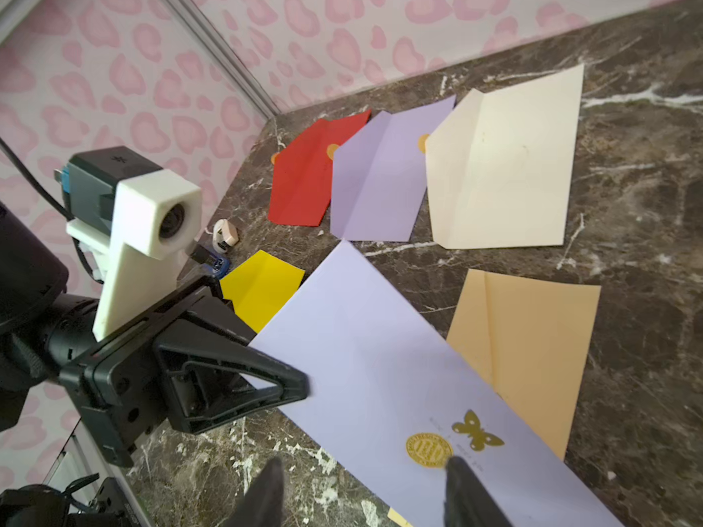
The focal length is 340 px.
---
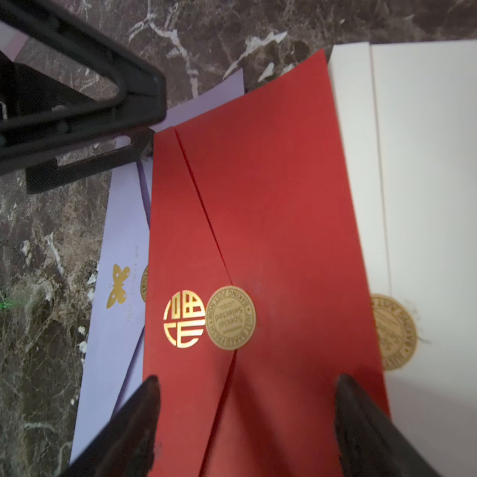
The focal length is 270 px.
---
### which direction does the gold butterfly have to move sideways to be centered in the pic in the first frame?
Left.

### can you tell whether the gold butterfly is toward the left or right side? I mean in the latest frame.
Left.

